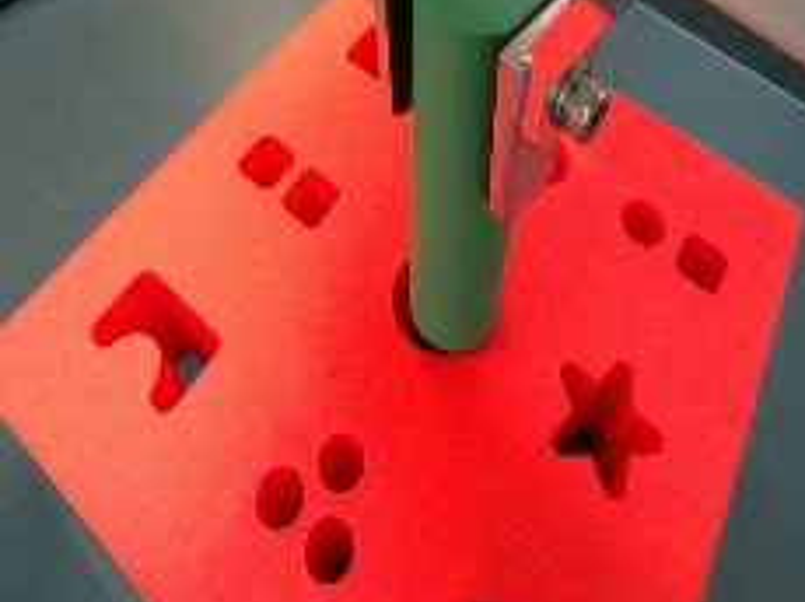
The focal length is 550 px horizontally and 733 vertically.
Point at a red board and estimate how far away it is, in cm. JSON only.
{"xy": [334, 498], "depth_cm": 17.0}
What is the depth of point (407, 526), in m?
0.17
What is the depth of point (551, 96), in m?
0.11
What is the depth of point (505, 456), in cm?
17.8
